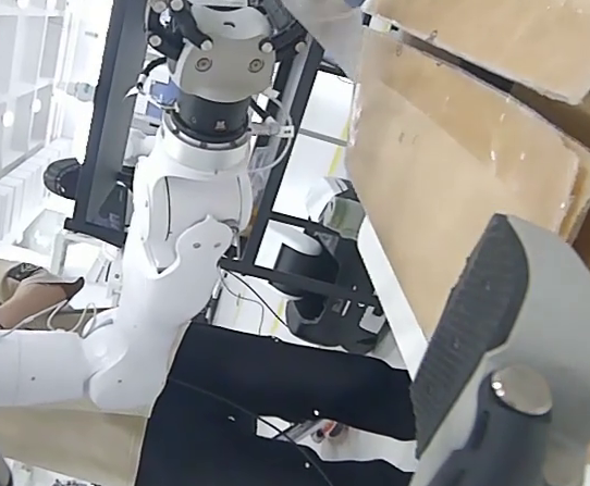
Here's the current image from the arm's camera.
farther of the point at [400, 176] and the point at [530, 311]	The point at [400, 176]
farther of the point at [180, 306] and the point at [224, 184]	The point at [180, 306]
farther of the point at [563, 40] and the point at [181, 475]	The point at [181, 475]
